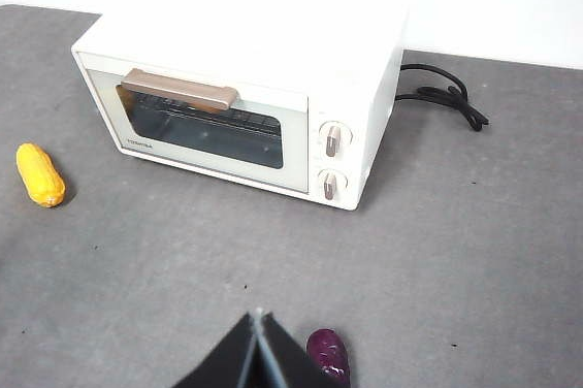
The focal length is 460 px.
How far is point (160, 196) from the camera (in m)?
0.674
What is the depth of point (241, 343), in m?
0.106
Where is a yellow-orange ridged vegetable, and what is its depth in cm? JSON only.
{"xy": [44, 186], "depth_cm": 65.2}
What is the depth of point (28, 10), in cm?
99.3
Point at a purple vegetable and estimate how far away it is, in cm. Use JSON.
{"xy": [325, 348], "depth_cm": 48.5}
